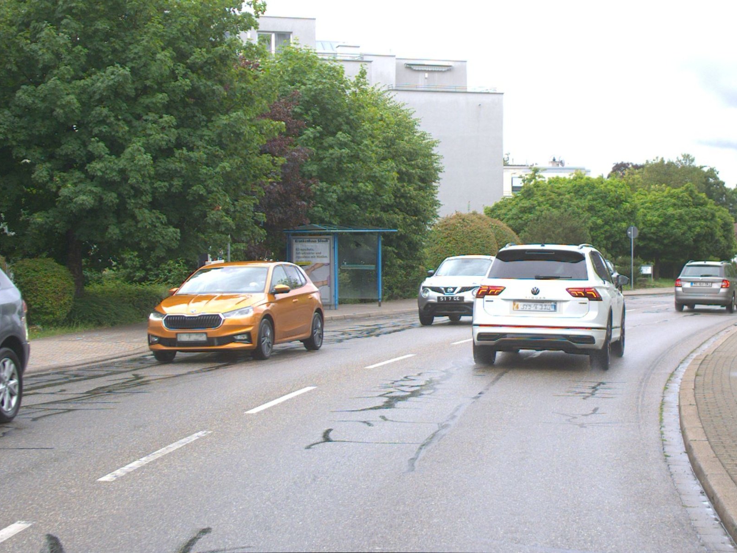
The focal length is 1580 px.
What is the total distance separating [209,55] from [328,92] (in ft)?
49.7

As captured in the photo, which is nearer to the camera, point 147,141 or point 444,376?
point 444,376

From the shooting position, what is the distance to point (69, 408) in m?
15.3

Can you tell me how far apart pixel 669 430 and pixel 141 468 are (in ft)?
18.0

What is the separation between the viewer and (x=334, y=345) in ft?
83.4

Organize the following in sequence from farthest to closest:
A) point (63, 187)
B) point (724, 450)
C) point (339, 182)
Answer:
1. point (339, 182)
2. point (63, 187)
3. point (724, 450)

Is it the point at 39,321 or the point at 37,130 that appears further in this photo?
the point at 37,130

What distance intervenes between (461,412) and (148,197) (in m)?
17.5

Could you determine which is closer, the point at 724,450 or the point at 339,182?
the point at 724,450

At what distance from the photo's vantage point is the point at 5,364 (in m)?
13.5

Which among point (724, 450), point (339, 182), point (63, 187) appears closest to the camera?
point (724, 450)

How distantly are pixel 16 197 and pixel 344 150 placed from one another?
1660 centimetres

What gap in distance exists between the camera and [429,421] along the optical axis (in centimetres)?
1465

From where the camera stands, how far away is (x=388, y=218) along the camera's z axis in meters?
53.5

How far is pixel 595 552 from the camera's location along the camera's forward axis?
8.36 metres

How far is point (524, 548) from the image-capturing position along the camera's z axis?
830 cm

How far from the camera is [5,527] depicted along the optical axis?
8.63 m

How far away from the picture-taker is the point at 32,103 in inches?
1258

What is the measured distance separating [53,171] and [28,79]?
2.33 m

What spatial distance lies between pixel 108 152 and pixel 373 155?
1785 cm

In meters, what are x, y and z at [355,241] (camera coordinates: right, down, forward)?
(-0.45, -1.18, 53.37)

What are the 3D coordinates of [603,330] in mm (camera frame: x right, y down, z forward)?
(2964, 674, 19941)

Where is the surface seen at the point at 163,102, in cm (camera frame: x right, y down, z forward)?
(-417, -351, 3211)
